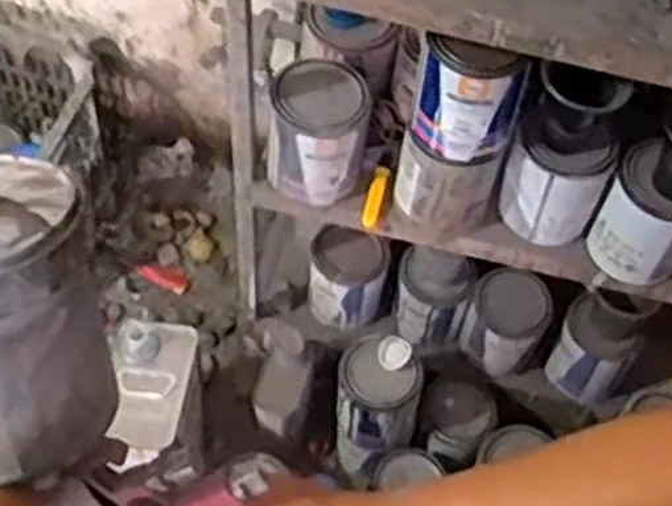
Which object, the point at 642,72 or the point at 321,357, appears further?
the point at 321,357

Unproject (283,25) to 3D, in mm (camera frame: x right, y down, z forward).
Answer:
(-69, -296, 1293)

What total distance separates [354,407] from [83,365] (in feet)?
2.94

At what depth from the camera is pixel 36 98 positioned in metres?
1.61

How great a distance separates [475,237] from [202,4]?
594mm

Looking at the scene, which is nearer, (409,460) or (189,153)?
(409,460)

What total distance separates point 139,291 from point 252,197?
503mm

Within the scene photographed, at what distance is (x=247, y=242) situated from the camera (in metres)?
1.28

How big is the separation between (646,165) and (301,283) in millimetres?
652

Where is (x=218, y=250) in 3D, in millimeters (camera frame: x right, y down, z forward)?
(-199, -5, 1695)

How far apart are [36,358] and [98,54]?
4.294 feet

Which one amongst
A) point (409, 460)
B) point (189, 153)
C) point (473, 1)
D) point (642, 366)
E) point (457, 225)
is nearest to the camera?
point (473, 1)

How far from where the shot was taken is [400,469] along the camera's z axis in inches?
51.82

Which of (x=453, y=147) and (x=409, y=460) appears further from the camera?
(x=409, y=460)

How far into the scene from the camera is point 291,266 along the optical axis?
5.150 feet

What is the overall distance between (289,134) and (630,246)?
39.5 cm

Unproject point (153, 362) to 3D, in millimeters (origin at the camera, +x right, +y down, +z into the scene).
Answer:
(-231, 139, 1270)

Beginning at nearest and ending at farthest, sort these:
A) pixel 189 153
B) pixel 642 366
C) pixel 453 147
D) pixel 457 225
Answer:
1. pixel 453 147
2. pixel 457 225
3. pixel 642 366
4. pixel 189 153

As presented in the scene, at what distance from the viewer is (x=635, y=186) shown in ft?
3.41

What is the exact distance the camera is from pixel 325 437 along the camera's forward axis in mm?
1484

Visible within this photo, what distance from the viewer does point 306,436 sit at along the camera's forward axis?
4.823 ft

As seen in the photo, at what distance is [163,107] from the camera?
1.72 m

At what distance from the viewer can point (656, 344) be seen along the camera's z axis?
1.45 metres
